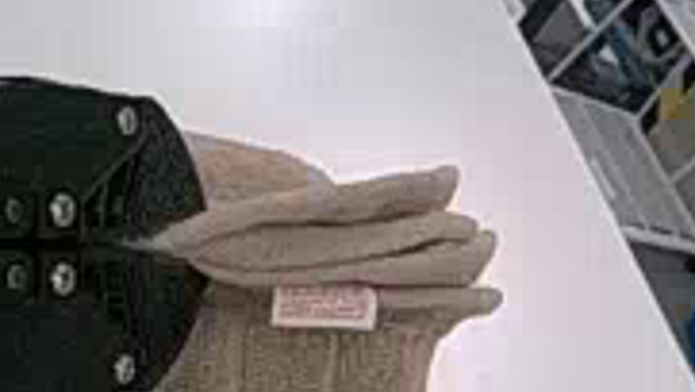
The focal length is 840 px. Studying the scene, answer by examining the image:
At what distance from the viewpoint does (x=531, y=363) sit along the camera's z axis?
14.30 inches

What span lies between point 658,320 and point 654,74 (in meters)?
2.34

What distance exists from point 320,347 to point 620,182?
2051mm

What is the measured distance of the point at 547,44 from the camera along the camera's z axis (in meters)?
2.72

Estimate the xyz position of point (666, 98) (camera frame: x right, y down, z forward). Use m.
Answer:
(0.985, -0.306, 2.477)

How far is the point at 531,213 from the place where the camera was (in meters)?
0.44

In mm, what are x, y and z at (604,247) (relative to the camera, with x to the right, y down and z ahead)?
(146, 29, 456)

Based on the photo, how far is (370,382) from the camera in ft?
0.89

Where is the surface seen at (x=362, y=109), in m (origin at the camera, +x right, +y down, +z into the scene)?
(0.009, -0.044, 0.434)

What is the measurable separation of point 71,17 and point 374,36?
0.17 metres

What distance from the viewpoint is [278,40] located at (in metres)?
0.44

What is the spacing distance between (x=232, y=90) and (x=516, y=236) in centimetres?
15.6

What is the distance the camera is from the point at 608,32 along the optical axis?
106.92 inches

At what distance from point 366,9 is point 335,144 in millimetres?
136

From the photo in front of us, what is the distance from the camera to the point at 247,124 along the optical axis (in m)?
0.38

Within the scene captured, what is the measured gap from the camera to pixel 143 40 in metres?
0.39

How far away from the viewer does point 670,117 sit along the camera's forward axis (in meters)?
2.45

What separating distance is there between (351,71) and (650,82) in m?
2.37
